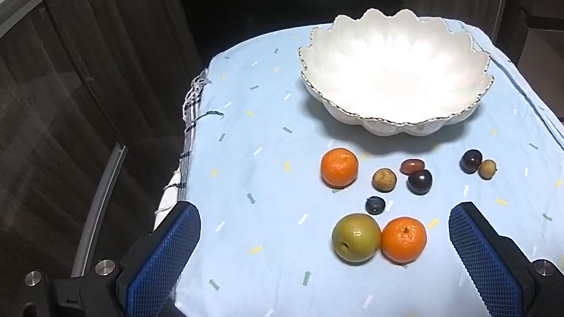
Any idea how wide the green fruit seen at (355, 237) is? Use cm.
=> 5 cm
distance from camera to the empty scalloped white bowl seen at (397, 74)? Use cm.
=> 48 cm
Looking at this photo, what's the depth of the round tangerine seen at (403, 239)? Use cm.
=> 26 cm
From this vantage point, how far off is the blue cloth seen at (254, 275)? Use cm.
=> 27 cm
